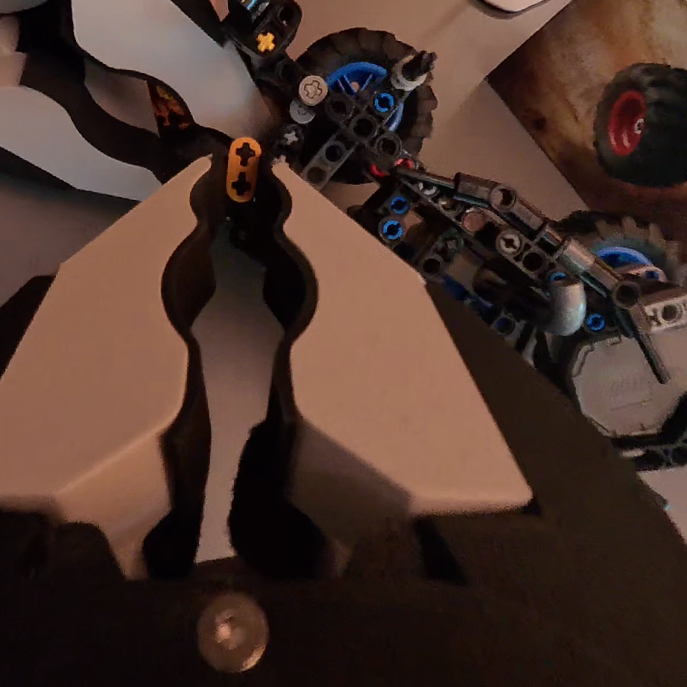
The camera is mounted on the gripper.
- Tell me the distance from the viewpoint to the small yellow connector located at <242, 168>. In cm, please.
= 13.3
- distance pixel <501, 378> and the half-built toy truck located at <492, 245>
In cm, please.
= 8.3
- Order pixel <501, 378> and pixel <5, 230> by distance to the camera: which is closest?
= pixel <501, 378>
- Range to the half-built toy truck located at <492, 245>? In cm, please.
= 16.0
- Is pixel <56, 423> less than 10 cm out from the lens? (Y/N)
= Y
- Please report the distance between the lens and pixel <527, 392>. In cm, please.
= 8.4
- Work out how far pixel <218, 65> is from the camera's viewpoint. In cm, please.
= 14.7
